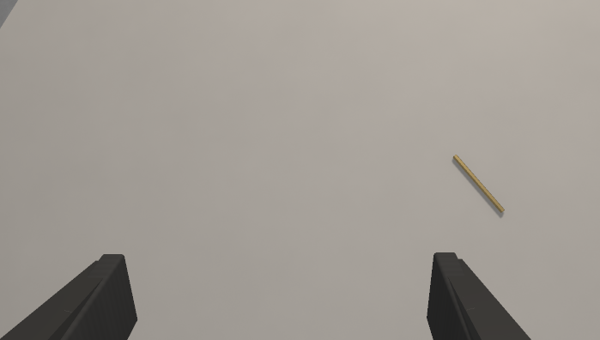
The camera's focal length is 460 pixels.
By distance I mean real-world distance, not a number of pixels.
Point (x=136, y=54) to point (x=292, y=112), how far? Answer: 13.1cm
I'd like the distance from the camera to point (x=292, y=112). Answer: 31.5cm
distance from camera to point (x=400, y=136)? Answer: 29.8cm
